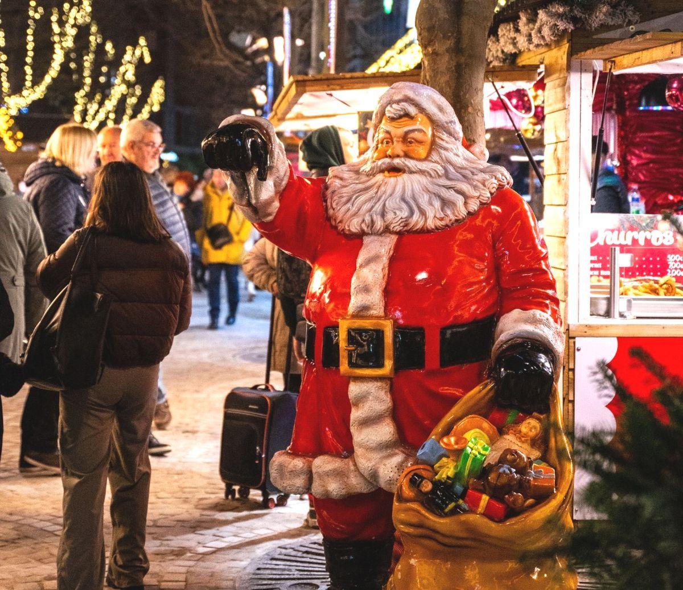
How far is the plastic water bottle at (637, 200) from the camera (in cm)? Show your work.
Endpoints: (634, 189), (638, 214)
Real span ≈ 18.0 cm
Span in the image = sqrt((638 - 634)^2 + (214 - 189)^2) = 25 px
Focal length ≈ 1000 px
Distance = focal length * real span / span in the image = 1000 * 18.0 / 25 = 720.0 cm
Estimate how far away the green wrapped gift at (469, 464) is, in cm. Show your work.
Endpoints: (481, 440), (461, 484)
Real span ≈ 15.7 cm
Span in the image = sqrt((481 - 461)^2 + (484 - 440)^2) = 48 px
Distance = focal length * real span / span in the image = 1000 * 15.7 / 48 = 327.1 cm
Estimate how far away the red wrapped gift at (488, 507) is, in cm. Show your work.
Endpoints: (464, 497), (507, 515)
Real span ≈ 14.1 cm
Span in the image = sqrt((507 - 464)^2 + (515 - 497)^2) = 47 px
Distance = focal length * real span / span in the image = 1000 * 14.1 / 47 = 300.0 cm
